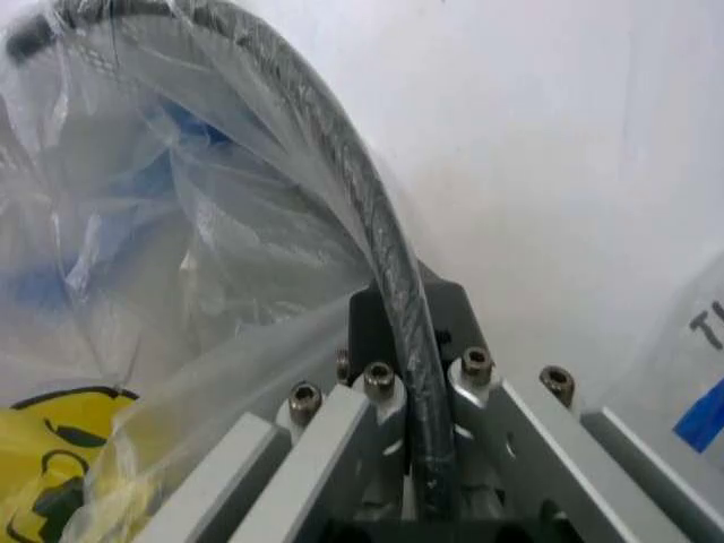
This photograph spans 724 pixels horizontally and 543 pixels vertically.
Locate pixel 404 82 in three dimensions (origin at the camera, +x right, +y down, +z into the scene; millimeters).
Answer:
(42, -133, 336)

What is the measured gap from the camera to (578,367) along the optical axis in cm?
39.1

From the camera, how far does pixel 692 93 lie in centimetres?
29.4

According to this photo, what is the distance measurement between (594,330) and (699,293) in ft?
0.29

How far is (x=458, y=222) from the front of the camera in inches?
14.46

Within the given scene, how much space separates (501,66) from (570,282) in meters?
0.17

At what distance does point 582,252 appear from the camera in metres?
0.35

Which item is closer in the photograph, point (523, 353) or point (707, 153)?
point (707, 153)

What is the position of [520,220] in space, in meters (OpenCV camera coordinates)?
(0.157, -0.040, 0.354)

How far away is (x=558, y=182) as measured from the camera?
1.102 feet

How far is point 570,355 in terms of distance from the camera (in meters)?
0.39

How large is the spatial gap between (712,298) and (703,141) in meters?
0.10

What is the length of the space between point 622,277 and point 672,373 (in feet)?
0.31

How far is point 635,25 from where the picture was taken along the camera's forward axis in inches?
11.28

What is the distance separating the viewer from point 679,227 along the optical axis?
0.33m

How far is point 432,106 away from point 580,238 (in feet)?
0.56

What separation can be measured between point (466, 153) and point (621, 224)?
5.94 inches

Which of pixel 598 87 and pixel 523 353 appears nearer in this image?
pixel 598 87

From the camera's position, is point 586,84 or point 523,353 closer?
point 586,84

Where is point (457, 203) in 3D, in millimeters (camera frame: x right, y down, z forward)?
(97, -53, 361)

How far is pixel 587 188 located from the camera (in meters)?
0.33
